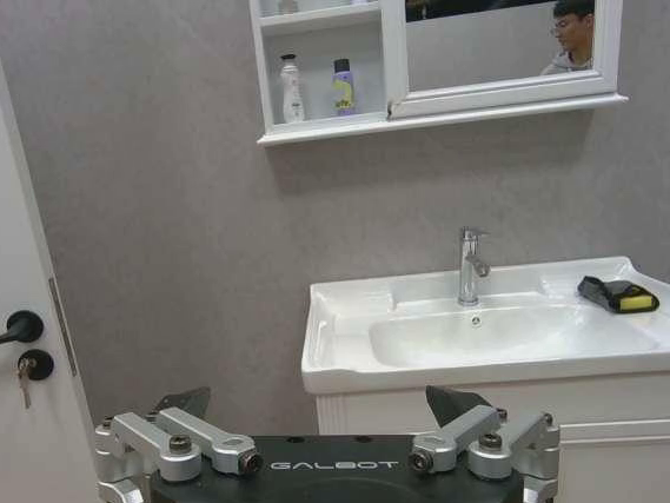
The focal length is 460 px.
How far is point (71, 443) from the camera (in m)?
0.742
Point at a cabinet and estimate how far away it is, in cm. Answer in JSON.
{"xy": [329, 127], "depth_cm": 102.7}
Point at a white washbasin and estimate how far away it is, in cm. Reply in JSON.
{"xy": [329, 371], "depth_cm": 80.8}
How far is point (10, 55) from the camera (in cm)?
110.5
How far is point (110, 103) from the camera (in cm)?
115.3
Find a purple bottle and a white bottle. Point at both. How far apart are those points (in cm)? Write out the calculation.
Purple bottle: pixel (343, 86), depth ≈ 102.2 cm
White bottle: pixel (291, 88), depth ≈ 104.3 cm
Offset in the image plane ≈ 11.5 cm
Depth offset = 104.3 − 102.2 = 2.1 cm
Distance = √(offset in the image plane² + depth offset²) = √(11.5² + 2.1²) = 11.7 cm
